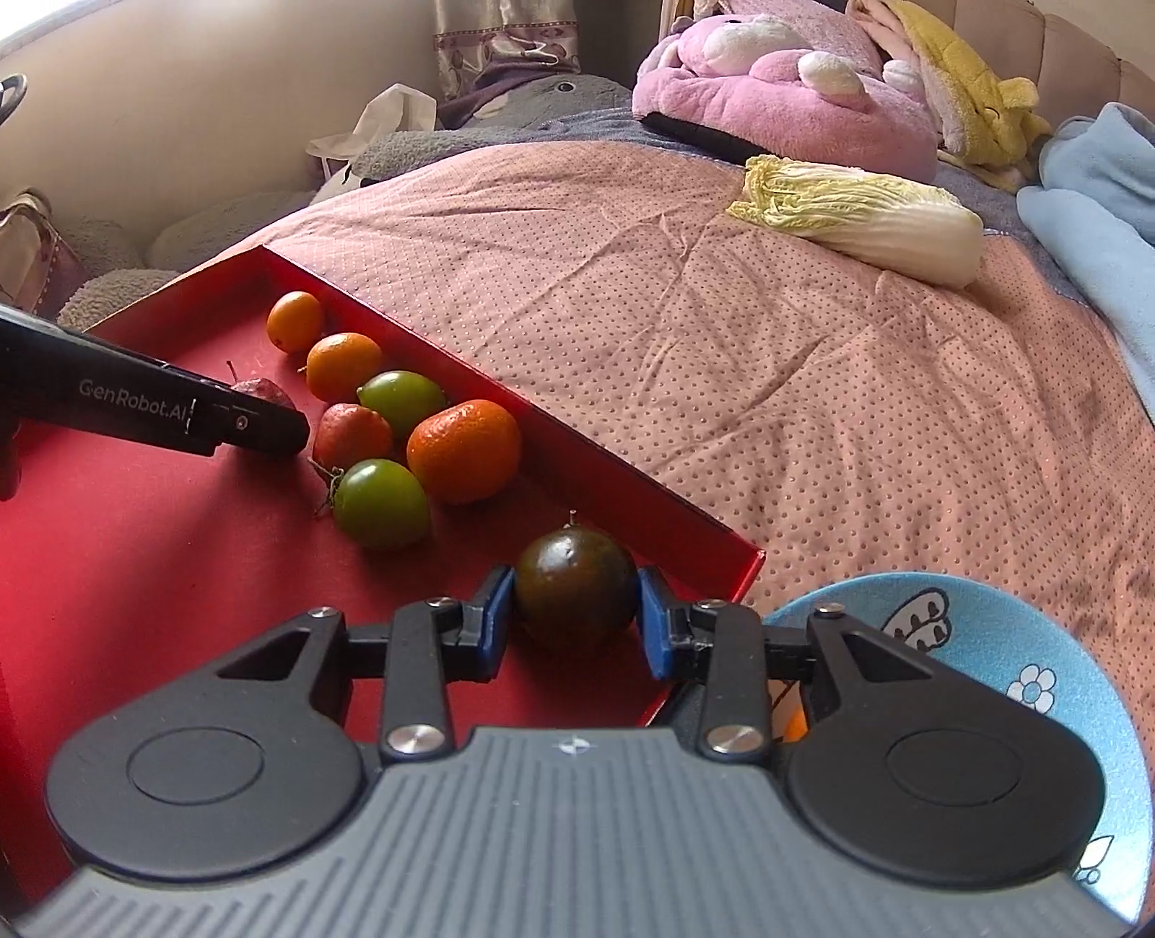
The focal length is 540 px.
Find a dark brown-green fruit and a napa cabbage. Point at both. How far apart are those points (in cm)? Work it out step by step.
Dark brown-green fruit: at (575, 589), depth: about 12.4 cm
Napa cabbage: at (866, 210), depth: about 33.0 cm
Offset in the image plane: about 30.3 cm
Depth offset = 33.0 - 12.4 = 20.6 cm
Straight-line distance = sqrt(offset in the image plane^2 + depth offset^2) = sqrt(30.3^2 + 20.6^2) = 36.6 cm
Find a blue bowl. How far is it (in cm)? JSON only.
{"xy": [1011, 649], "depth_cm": 14.1}
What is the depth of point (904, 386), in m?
0.245
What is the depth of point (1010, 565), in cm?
16.7
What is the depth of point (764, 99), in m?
0.426
